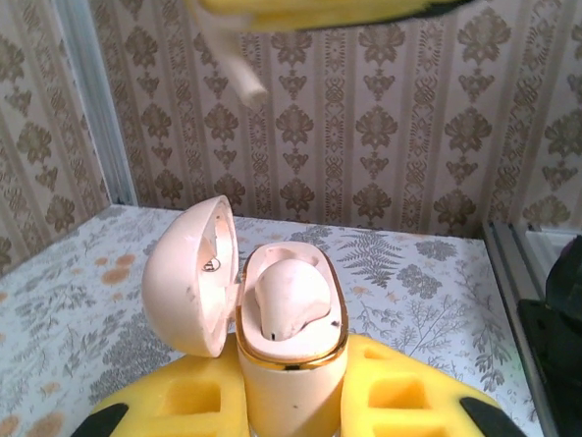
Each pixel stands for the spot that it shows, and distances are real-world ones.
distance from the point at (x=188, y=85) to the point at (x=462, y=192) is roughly 51.9 cm
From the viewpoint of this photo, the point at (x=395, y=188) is 67.6 cm away.
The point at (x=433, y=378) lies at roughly 6.8 cm from the camera.
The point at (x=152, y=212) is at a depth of 74.7 cm.
